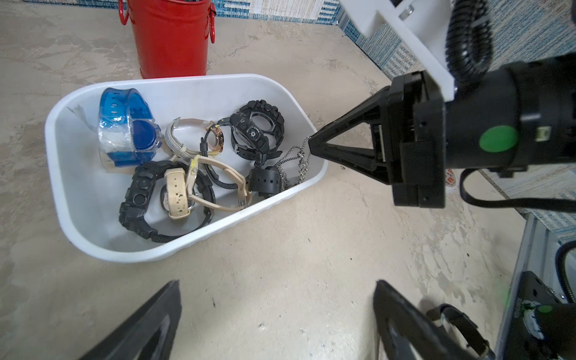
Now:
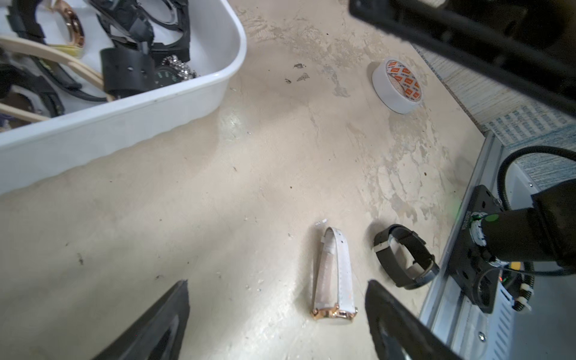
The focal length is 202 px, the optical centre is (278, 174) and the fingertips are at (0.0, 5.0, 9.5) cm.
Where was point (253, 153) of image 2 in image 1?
[321, 227]
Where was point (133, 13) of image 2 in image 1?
[264, 139]
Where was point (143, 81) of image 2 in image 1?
[275, 187]
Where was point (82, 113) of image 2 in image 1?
[250, 209]
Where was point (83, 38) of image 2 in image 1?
[223, 146]
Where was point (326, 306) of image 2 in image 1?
out of view
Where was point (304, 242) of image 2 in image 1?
[365, 310]
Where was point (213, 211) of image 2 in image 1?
[295, 275]
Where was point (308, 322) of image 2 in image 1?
out of view
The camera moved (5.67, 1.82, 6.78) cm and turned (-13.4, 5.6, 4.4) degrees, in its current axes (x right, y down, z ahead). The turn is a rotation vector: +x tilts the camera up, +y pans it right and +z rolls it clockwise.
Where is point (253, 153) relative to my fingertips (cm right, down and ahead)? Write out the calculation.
In image 1: (321, 227)
Lens distortion: small
Corrected for the turn = (321, 227) rotated by (13.4, -5.6, -4.4) degrees = (302, 176)
Shift in x = 302 − 253 = 49 px
Pixels from centre = 302 − 278 = 24 px
Depth = (focal length × move right − pixels from centre × move ahead) / shift = (202 × 5.67 − 24 × 6.78) / 49 = (1145.34 − 162.72) / 49 = 982.62 / 49 = 20.1 cm
Right of the camera = (x − centre x) × depth / focal length = (253 − 278) × 20.1 / 202 = -2.5 cm
Down from the camera = (y − centre y) × depth / focal length = (153 − 174) × 20.1 / 202 = -2.1 cm
Offset = (right, down, depth) − fingertips = (-2.5, -2.1, 20.1) − (0.0, 5.0, 9.5) = (-2.5, -7.1, 10.6) cm
Between the fingers? no
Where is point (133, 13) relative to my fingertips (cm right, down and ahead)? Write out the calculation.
In image 1: (264, 139)
Lens distortion: small
Corrected for the turn = (264, 139) rotated by (13.4, -5.6, -4.4) degrees = (237, 89)
Shift in x = 237 − 133 = 104 px
Pixels from centre = 237 − 278 = -41 px
Depth = (focal length × move right − pixels from centre × move ahead) / shift = (202 × 5.67 − (-41) × 6.78) / 104 = (1145.34 − (-277.98)) / 104 = 1423.32 / 104 = 13.7 cm
Right of the camera ≈ -9.9 cm
Down from the camera ≈ -10.3 cm
Offset = (right, down, depth) − fingertips = (-9.9, -10.3, 13.7) − (0.0, 5.0, 9.5) = (-9.9, -15.3, 4.2) cm
Between the fingers? no
